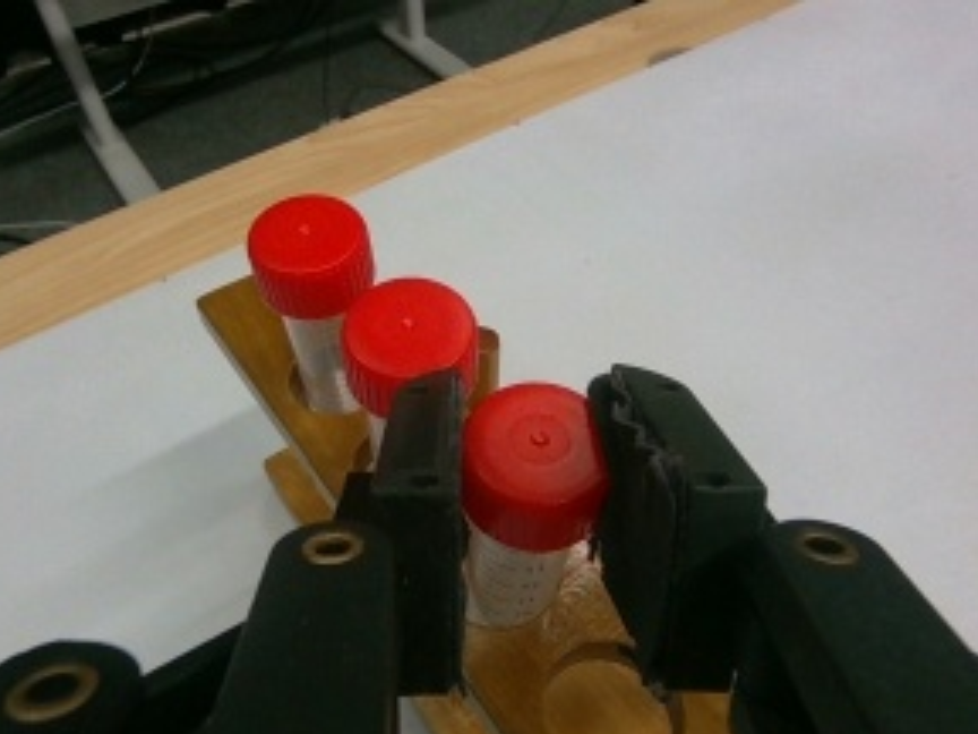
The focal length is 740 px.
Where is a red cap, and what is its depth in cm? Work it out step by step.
Position in the image: (307, 242)
Edges: (299, 199), (323, 316)
Size in the image = √((323 - 299)² + (316 - 199)²) = 119 px
Real size ≈ 2.1 cm
Distance = focal length · real size / size in the image = 740 · 2.1 / 119 = 13.1 cm
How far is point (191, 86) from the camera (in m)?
1.68
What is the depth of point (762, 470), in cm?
24.5
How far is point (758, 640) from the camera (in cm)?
7.1
